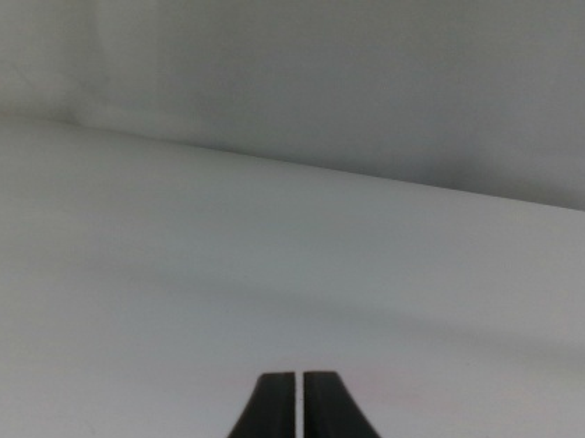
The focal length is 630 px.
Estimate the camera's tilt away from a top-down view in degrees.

59 degrees

